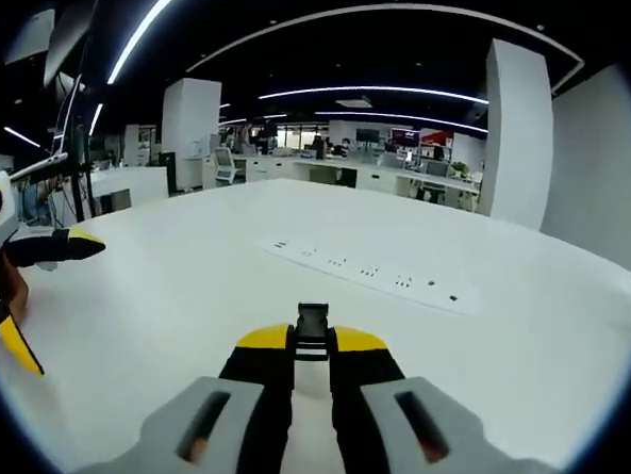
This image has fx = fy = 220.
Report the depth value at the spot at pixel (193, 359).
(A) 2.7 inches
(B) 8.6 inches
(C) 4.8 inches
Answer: C
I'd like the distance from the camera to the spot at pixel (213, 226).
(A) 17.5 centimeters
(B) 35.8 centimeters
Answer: B
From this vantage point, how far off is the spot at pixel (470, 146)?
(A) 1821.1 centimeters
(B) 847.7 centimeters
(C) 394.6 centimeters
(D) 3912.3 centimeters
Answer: C
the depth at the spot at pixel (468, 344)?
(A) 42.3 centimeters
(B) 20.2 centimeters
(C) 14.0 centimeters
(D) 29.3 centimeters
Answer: C
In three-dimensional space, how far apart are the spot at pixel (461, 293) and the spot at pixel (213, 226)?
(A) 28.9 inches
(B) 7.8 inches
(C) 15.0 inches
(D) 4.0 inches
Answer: C
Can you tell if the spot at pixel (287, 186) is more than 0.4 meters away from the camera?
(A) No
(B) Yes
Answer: B
